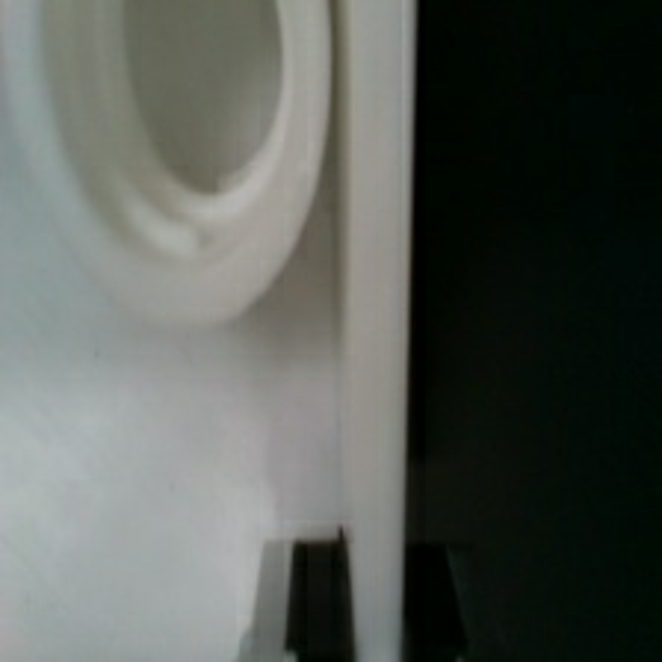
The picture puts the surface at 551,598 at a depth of 13 centimetres.
